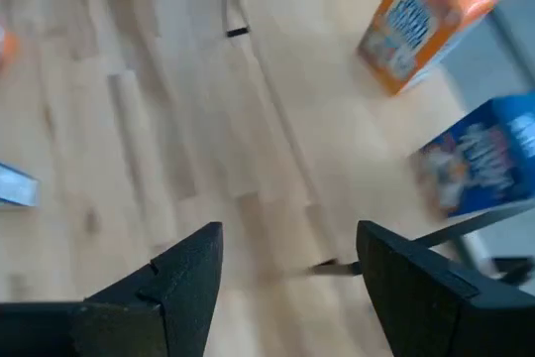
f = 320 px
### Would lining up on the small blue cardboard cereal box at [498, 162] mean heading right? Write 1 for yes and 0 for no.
1

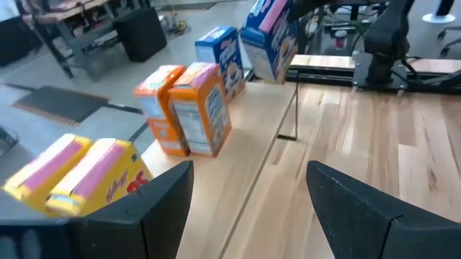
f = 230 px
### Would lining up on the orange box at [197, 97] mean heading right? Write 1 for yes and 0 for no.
0

